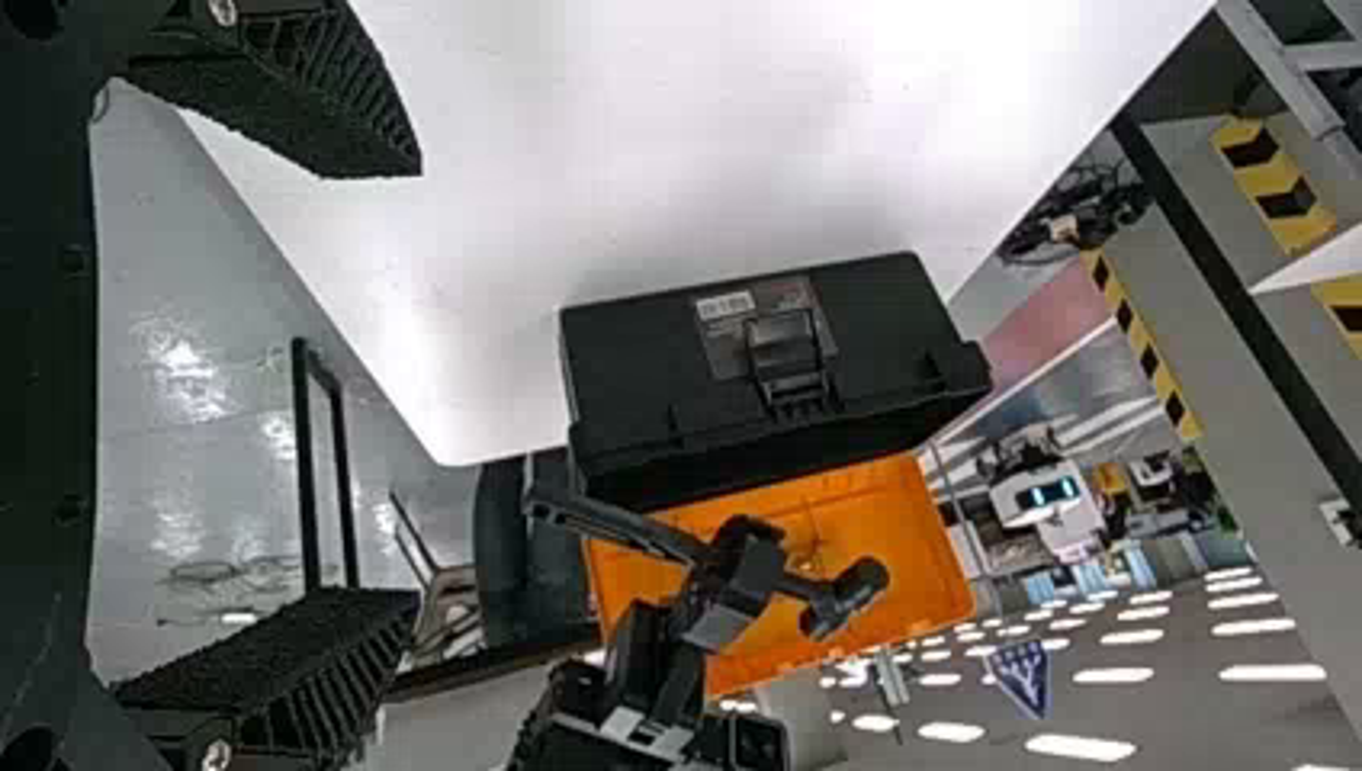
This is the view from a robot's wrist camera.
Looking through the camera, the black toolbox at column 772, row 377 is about 54.6 cm away.
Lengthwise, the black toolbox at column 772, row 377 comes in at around 34.0 cm.
